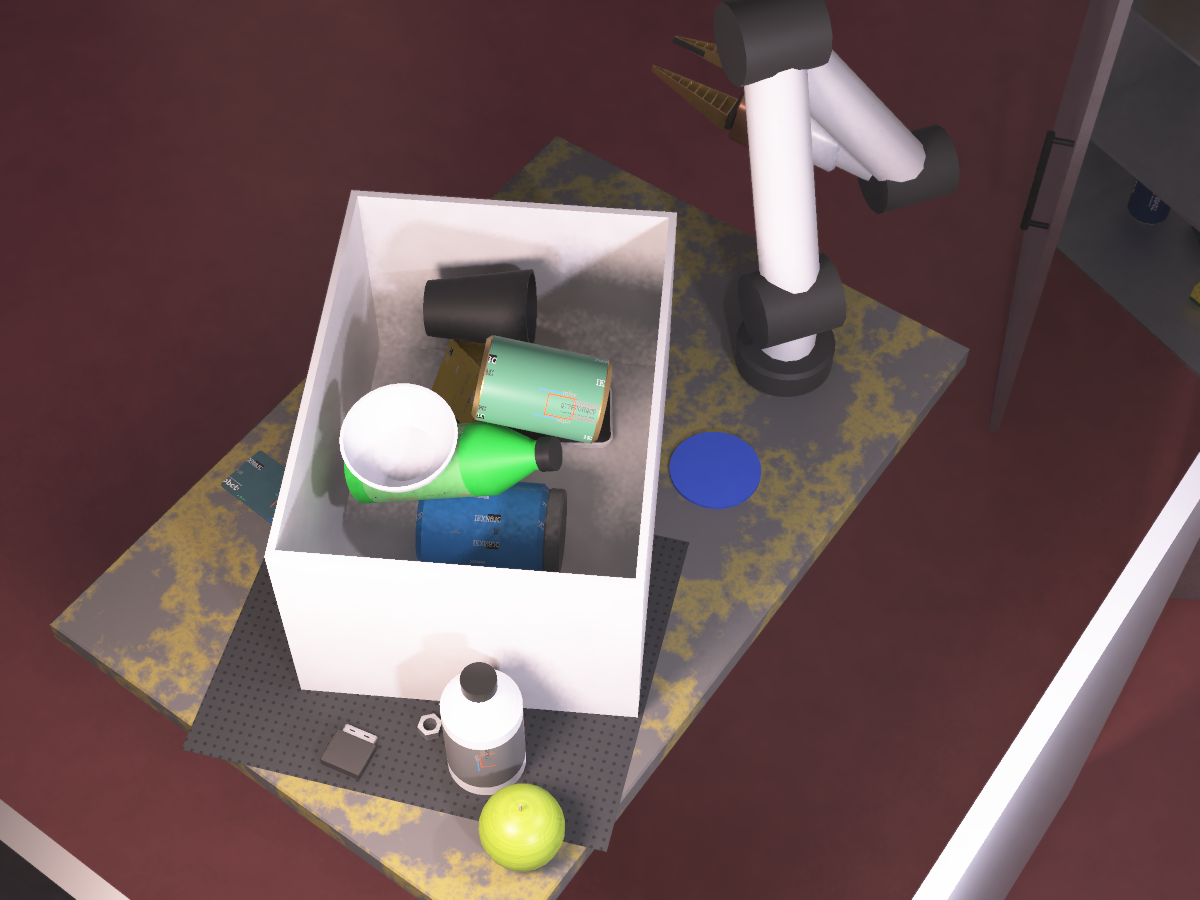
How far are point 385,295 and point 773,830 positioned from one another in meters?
0.937

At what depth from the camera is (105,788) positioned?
2307mm

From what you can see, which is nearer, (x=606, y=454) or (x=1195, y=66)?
(x=606, y=454)

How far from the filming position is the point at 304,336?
2750 millimetres

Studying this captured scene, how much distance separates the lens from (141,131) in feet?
9.877

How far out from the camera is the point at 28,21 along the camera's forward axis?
317.1 cm

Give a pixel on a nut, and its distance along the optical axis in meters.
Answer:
(429, 720), 1.559 meters

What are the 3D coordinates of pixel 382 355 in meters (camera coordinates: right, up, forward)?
(-0.220, 0.096, 1.802)

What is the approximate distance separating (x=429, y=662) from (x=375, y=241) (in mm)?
416

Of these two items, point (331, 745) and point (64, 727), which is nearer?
point (331, 745)

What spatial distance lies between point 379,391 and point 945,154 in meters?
0.671

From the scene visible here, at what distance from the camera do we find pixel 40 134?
300.5 centimetres

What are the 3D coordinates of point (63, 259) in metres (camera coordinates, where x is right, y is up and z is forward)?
(-0.856, 0.304, 2.841)

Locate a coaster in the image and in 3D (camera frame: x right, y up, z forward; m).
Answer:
(715, 470), at (0.112, -0.020, 1.719)

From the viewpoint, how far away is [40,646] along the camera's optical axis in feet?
7.971

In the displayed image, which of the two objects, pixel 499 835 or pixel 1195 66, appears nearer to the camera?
pixel 499 835

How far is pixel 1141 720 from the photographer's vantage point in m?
2.371

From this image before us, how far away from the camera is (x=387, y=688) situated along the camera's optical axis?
156.7cm

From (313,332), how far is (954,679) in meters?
1.102
